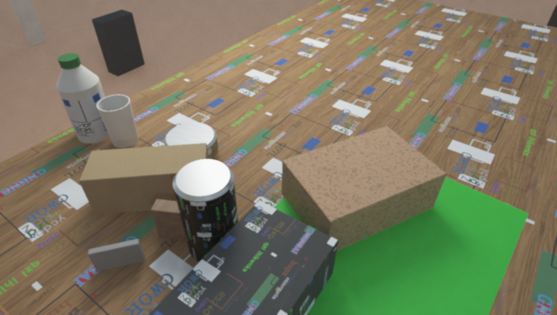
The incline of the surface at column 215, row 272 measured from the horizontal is 0°.
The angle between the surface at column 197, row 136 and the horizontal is 0°.
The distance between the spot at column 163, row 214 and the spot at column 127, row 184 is 7.5 centimeters.
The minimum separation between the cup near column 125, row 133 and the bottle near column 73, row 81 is 0.5 centimeters.
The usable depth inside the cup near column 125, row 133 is 6.8 centimeters.
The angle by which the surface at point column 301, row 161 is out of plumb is 90°.
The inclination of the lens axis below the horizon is 40°.
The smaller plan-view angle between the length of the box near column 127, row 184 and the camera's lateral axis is 7°.
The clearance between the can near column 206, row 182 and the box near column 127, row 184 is 3.9 centimeters.
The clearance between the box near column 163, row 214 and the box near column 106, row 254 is 3.0 centimeters.
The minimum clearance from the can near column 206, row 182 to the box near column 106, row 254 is 5.5 centimeters.
